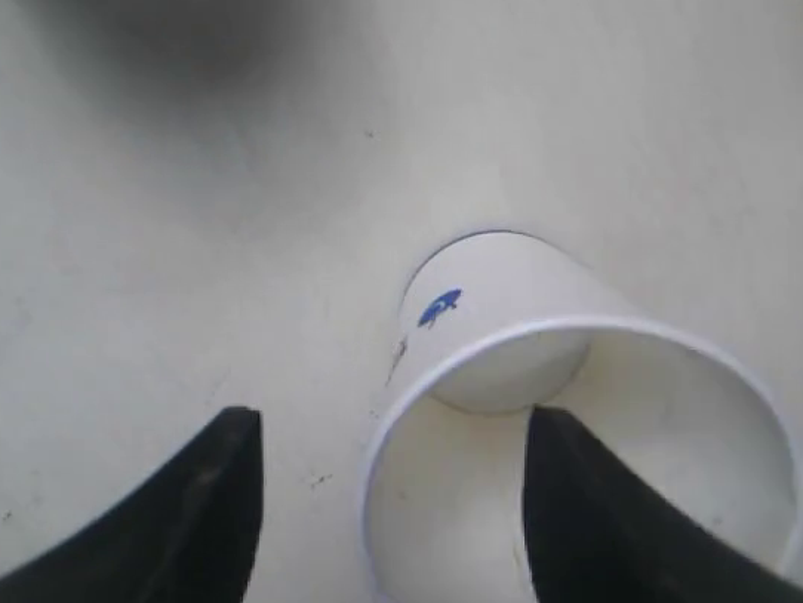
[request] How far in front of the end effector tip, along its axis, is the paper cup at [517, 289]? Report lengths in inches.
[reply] 0.8 in
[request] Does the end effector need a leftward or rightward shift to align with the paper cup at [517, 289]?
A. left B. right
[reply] B
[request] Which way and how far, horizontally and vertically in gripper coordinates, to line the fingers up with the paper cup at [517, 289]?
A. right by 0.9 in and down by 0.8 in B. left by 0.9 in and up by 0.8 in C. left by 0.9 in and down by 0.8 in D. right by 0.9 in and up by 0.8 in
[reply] D
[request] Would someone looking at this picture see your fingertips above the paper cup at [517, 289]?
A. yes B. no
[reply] B
